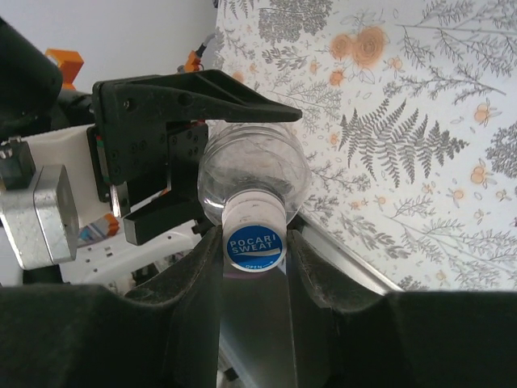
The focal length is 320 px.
[request] Can you estimate how wide the white bottle cap actually is? In centimeters, please. No need to be exact. Digits only.
[reply] 3
[request] Estimate the camera's range to the white bottle cap. In centimeters, please. No need to be exact. Digits only.
[reply] 14
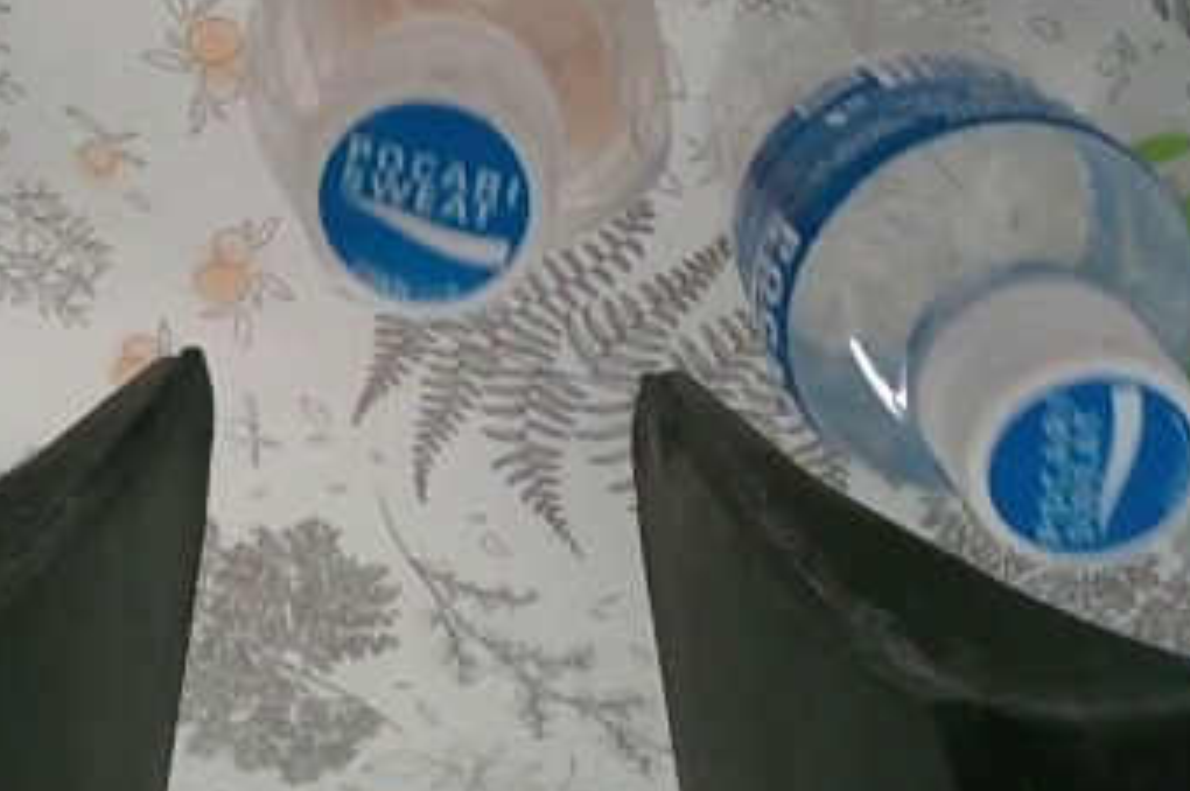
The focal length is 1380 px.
[request] Estimate the camera's range to the white bottle cap near (1065,425). In centimeters, please. No need to be exact. Digits only.
[reply] 16
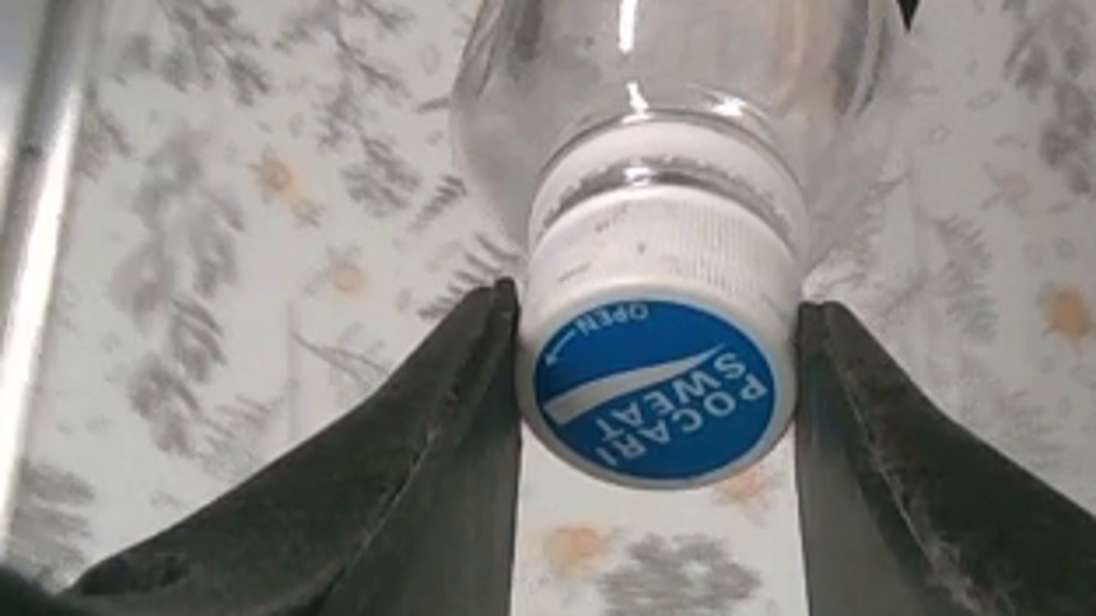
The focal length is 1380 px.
[request] Estimate the camera's range to the white bottle cap. In centimeters, please. No need to be exact. Digits only.
[reply] 13
